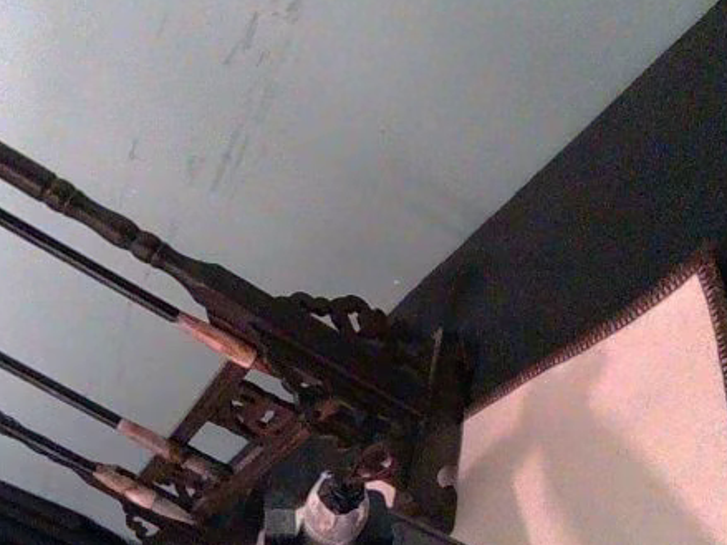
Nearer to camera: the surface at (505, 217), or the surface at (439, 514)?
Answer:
surface at (439, 514)
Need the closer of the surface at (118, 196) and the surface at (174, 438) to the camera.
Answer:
surface at (174, 438)
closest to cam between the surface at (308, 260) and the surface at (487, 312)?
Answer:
surface at (487, 312)
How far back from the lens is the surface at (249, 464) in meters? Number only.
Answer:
0.373
